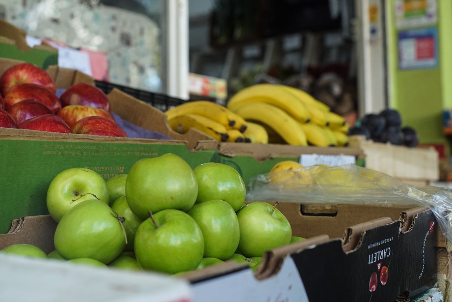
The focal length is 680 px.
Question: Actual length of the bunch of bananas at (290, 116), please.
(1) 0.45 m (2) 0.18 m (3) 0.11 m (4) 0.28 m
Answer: (4)

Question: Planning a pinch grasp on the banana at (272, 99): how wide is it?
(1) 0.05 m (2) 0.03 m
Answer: (1)

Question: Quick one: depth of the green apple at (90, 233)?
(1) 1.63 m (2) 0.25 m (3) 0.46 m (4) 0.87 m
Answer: (4)

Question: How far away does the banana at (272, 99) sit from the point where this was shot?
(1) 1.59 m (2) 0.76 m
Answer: (1)

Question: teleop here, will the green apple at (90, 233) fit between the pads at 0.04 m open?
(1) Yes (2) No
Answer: (2)

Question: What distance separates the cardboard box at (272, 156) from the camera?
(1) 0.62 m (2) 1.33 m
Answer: (2)

